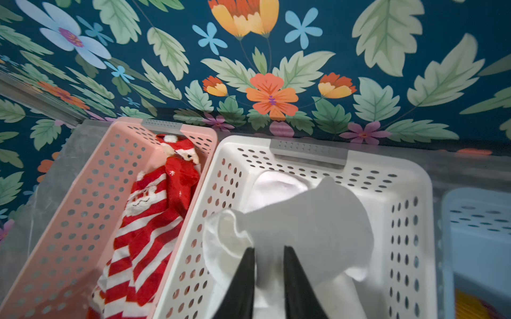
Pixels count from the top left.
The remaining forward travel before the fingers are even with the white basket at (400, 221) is 7.2 centimeters.
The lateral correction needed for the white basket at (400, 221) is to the right.
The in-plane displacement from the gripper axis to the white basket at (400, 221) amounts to 13.7 centimeters to the right and 4.9 centimeters down.
